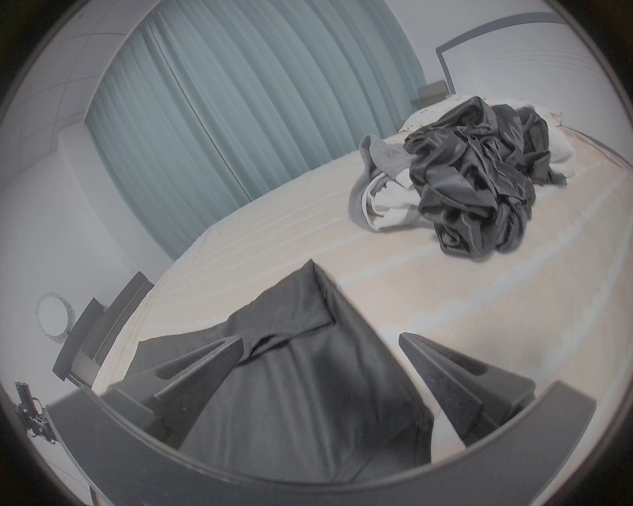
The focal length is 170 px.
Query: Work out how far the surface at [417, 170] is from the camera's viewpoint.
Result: ~15.4 cm
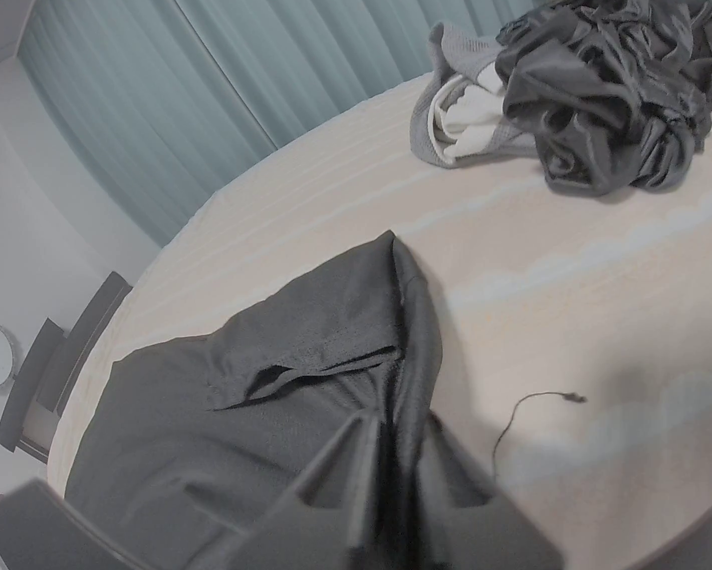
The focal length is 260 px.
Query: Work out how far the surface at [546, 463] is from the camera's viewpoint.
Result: ~6.1 cm
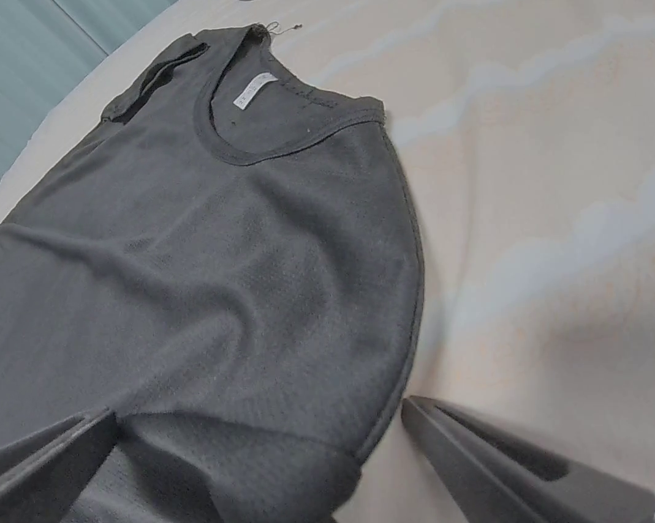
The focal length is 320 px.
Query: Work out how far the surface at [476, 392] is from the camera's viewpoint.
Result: ~7.6 cm
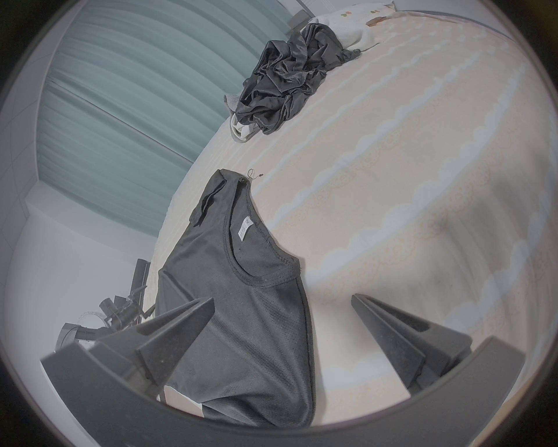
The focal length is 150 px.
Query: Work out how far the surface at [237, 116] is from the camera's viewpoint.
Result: ~25.3 cm
